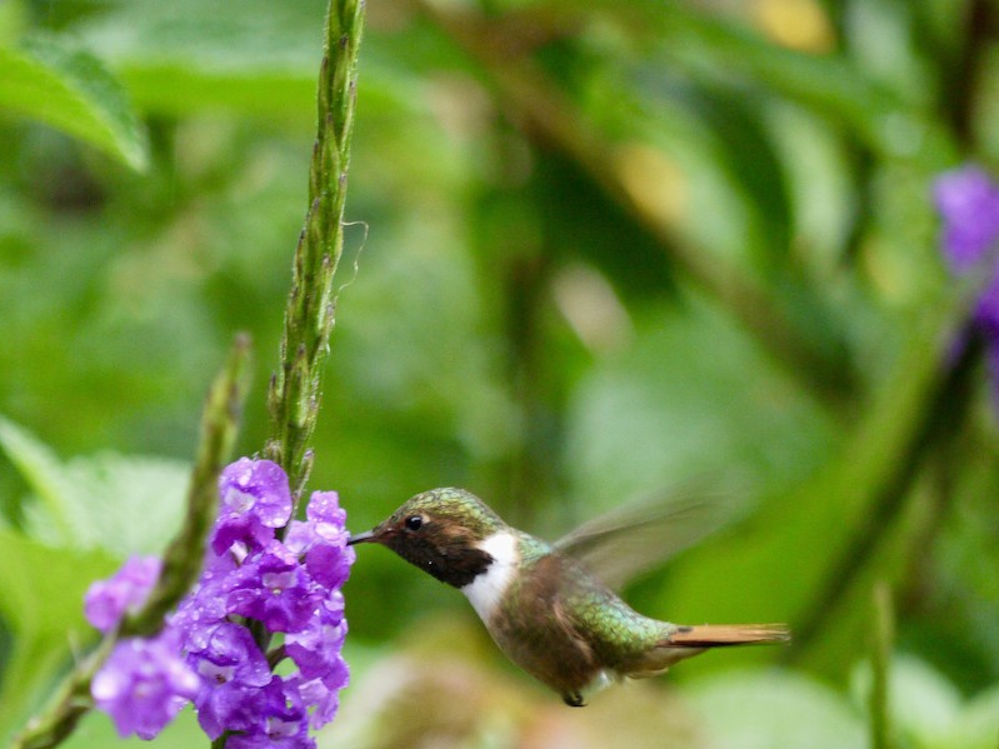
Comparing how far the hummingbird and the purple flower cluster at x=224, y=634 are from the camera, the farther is the hummingbird.
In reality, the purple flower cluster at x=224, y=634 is 4 cm wide.
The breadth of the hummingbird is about 2 cm.
